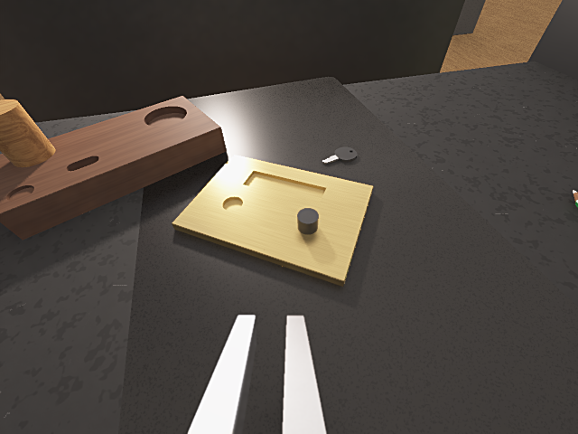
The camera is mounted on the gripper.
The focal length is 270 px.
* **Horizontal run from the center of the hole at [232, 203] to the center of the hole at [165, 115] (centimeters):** 16.1
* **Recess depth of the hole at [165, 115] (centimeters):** 0.9
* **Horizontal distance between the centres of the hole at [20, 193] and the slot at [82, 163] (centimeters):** 5.5
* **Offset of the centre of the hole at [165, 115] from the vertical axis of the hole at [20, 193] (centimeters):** 16.1
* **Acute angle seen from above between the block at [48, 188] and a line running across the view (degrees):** 38
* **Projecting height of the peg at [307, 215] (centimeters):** 1.4
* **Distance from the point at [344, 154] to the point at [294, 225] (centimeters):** 12.5
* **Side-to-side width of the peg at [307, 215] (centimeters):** 1.8
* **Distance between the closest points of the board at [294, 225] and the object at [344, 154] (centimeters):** 2.8
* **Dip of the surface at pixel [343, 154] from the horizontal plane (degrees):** 1
